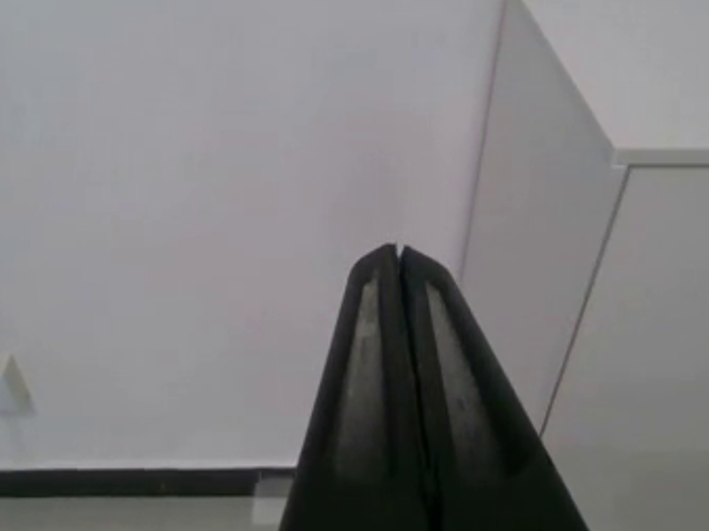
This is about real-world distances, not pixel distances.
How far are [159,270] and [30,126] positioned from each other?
0.682ft

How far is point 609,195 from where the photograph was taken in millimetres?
386

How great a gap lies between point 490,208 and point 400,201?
0.378 ft

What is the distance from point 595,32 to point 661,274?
186 mm

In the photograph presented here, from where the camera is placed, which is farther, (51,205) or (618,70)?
(51,205)

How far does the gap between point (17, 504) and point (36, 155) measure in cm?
64.9

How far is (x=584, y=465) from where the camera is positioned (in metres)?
0.556

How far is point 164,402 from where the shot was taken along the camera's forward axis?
947 millimetres

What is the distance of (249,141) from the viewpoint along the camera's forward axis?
696 millimetres

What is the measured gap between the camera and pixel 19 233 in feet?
2.478

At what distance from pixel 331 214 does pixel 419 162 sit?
0.111 m

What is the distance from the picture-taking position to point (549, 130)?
489 mm

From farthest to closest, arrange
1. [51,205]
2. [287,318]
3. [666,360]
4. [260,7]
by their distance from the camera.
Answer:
[287,318] → [51,205] → [260,7] → [666,360]

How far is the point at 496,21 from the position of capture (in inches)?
24.76

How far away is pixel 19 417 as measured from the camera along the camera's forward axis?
0.960 meters

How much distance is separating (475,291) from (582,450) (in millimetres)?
225

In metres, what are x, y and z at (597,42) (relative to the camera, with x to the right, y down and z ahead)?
(0.164, -0.151, 0.478)

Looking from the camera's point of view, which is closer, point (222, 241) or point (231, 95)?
point (231, 95)

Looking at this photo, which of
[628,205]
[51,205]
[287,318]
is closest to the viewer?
[628,205]

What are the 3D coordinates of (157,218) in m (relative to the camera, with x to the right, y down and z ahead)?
(-0.214, -0.050, 0.751)

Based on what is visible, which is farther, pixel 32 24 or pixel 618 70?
pixel 32 24

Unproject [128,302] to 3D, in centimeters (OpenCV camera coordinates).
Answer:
(-27.3, 4.5, 82.5)

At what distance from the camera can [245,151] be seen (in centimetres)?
70.5
